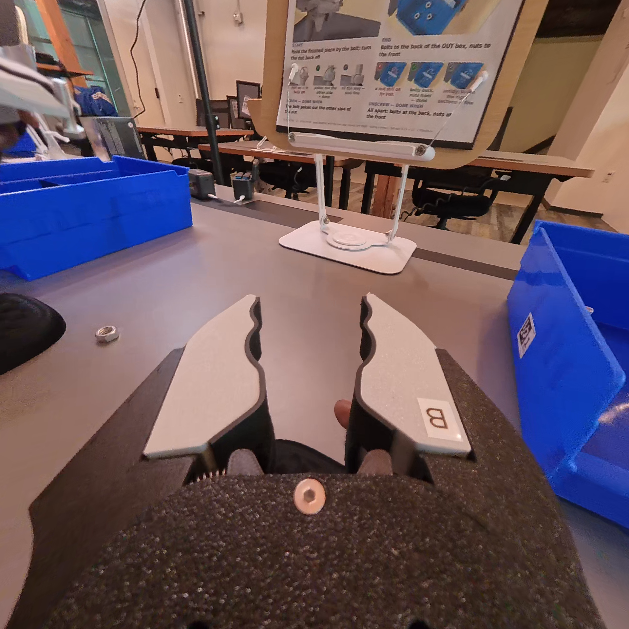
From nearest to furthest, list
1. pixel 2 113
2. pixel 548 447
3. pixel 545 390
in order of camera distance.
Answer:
pixel 548 447, pixel 545 390, pixel 2 113

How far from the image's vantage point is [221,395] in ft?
0.244

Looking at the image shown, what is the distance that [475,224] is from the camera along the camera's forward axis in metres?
2.998

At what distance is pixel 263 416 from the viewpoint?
0.075 metres

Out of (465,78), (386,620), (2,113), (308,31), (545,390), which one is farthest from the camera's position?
(308,31)

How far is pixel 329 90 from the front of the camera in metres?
0.368

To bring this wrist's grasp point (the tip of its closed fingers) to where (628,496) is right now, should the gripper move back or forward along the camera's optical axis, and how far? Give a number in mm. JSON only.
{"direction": "back", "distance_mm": 18}

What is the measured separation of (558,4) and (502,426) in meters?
8.079

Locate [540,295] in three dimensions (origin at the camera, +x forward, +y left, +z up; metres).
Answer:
(0.238, -0.203, 0.018)

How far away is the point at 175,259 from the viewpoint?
406 mm

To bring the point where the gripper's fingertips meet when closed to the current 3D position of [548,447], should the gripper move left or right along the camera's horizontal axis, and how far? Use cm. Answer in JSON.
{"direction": "right", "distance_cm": 14.1}

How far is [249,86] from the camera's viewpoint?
8.766 ft

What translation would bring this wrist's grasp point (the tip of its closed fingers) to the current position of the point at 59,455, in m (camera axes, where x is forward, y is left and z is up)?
(0.029, 0.166, -0.102)

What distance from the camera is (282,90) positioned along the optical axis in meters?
0.398

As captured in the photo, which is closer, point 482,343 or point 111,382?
point 111,382

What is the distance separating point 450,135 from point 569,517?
1.248 feet

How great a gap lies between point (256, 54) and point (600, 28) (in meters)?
5.725

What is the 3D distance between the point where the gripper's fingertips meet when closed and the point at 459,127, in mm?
329

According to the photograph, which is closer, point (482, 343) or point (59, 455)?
point (59, 455)

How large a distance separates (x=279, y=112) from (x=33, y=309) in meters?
0.406

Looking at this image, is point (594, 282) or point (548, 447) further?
point (594, 282)

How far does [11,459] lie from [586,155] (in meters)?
5.006

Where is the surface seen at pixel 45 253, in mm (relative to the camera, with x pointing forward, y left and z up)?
(338, 345, 79)

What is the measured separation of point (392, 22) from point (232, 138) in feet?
8.721

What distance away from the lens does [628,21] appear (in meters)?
3.047

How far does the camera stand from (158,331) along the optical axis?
0.276m

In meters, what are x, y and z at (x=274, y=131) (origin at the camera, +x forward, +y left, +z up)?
(0.424, 0.065, 0.294)
